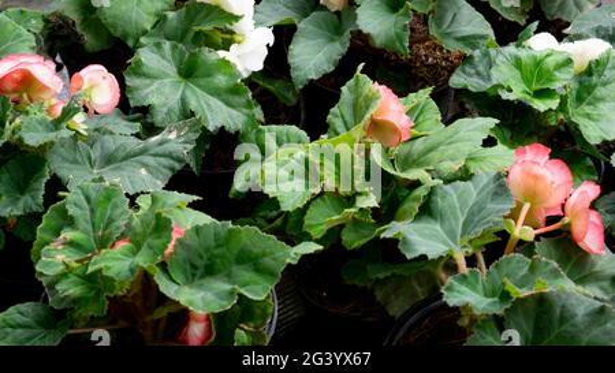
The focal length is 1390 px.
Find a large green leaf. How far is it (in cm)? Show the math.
Location: (123, 159)
Edges: (51, 164), (193, 145)
Size in pixels = √((193 − 51)² + (164 − 145)²) = 143 px
True size ≈ 12.9 cm
Distance = focal length × true size / size in pixels = 1390 × 12.9 / 143 = 125.4 cm
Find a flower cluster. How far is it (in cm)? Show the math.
Location: (554, 194)
Edges: (515, 159), (604, 250)
Size in pixels = √((604 − 515)² + (250 − 159)²) = 127 px
True size ≈ 10.9 cm
Distance = focal length × true size / size in pixels = 1390 × 10.9 / 127 = 119.3 cm
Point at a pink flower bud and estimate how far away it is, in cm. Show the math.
Location: (539, 183)
Edges: (533, 144), (543, 226)
Size in pixels = √((543 − 533)² + (226 − 144)²) = 83 px
True size ≈ 7.0 cm
Distance = focal length × true size / size in pixels = 1390 × 7.0 / 83 = 117.2 cm
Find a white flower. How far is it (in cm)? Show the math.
Location: (250, 51)
Edges: (235, 64), (272, 32)
Size in pixels = √((272 − 235)² + (64 − 32)²) = 49 px
True size ≈ 5.0 cm
Distance = focal length × true size / size in pixels = 1390 × 5.0 / 49 = 141.8 cm
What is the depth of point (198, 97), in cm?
135.5
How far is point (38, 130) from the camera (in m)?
1.226
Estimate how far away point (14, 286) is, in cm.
134.2
